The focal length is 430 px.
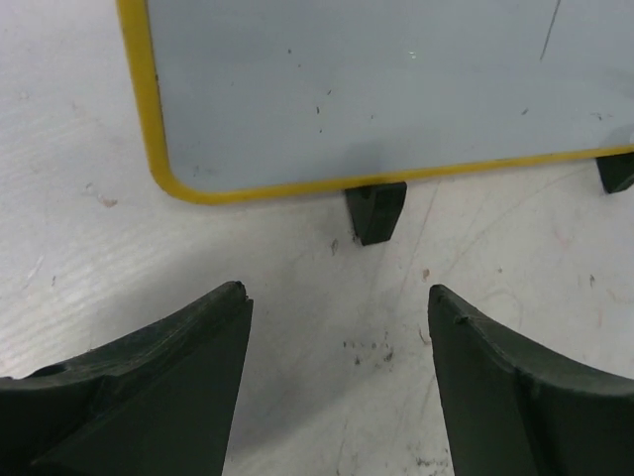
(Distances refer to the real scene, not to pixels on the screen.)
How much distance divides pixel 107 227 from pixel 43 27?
75 mm

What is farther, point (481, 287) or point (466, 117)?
point (481, 287)

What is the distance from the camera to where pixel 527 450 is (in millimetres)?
61

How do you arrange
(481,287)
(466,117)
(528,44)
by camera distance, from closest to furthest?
(528,44) < (466,117) < (481,287)

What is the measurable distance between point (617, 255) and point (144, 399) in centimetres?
25.5

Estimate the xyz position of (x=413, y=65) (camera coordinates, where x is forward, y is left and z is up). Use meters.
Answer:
(0.125, -0.029, 0.051)

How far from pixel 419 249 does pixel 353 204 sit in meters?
0.040

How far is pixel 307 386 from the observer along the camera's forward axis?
0.559 ft

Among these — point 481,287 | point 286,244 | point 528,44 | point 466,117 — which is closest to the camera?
point 528,44

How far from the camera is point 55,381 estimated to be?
0.217ft

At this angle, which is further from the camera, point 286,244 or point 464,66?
point 286,244

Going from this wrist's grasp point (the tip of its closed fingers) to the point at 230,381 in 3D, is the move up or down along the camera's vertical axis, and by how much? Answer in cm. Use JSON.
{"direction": "down", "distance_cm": 2.6}

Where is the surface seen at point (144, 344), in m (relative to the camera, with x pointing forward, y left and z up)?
(0.093, 0.036, -0.023)

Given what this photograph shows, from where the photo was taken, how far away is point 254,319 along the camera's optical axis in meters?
0.168

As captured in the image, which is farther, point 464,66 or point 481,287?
point 481,287

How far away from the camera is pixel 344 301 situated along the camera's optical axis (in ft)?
0.588

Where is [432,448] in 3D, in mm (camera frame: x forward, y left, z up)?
(182, -51, -92)

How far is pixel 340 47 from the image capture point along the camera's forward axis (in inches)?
4.44

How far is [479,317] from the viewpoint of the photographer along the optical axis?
0.111 meters

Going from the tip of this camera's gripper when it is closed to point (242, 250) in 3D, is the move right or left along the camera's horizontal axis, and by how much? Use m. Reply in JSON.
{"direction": "left", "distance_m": 0.036}

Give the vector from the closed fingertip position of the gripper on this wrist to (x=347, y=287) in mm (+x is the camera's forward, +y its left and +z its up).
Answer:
(32, -6, -2)

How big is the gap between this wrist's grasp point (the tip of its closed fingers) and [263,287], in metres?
0.035

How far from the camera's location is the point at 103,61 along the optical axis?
0.538 feet

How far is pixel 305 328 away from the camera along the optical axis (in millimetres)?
173

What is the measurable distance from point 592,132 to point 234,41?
0.550ft

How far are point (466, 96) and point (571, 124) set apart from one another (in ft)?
0.219

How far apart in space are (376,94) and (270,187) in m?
0.048
